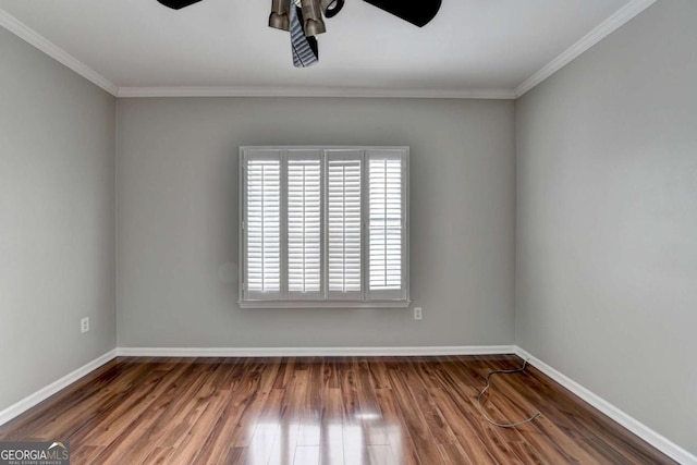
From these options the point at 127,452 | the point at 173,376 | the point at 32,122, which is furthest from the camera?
the point at 173,376

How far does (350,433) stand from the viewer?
7.19 ft

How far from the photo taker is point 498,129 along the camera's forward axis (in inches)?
138

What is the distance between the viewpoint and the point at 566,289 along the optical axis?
2.83 meters

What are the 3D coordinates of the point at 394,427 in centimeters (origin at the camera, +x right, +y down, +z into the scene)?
(29, 123, 226)

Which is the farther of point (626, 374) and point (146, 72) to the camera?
point (146, 72)

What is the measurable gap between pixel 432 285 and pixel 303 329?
1327 mm

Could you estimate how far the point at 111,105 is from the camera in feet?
11.1

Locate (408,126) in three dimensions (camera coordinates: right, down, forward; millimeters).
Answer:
(587, -1026, 3486)

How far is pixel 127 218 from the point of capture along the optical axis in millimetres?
3436

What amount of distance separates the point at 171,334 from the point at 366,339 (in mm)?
1877

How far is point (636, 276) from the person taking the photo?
220cm

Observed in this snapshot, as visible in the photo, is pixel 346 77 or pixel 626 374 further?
pixel 346 77

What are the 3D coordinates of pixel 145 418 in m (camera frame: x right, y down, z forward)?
(-1.33, 1.22, 2.36)

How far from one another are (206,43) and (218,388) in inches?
102

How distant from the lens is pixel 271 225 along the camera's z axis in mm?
3299

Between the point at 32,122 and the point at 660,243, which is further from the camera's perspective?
the point at 32,122

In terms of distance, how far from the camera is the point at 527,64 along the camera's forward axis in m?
2.97

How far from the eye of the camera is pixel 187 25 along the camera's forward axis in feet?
7.86

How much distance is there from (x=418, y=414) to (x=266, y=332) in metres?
1.66

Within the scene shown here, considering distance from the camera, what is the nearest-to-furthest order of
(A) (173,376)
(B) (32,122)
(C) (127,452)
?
(C) (127,452), (B) (32,122), (A) (173,376)

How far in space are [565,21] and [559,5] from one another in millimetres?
215

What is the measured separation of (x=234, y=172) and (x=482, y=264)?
2.57 m
